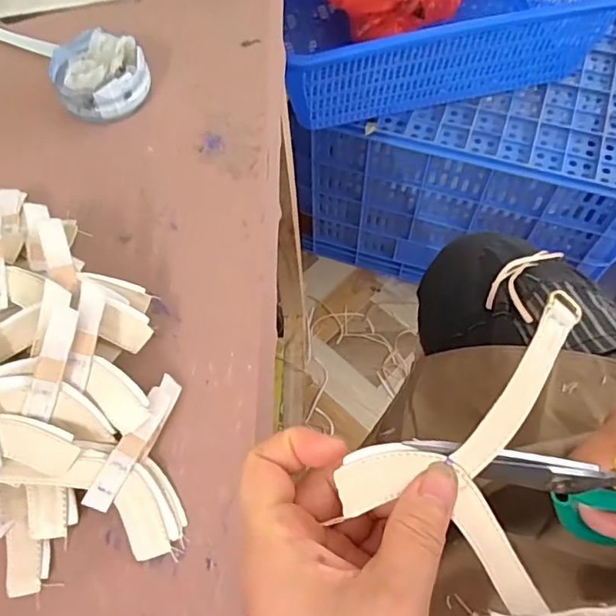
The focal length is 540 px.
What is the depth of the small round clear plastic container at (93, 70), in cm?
41.7
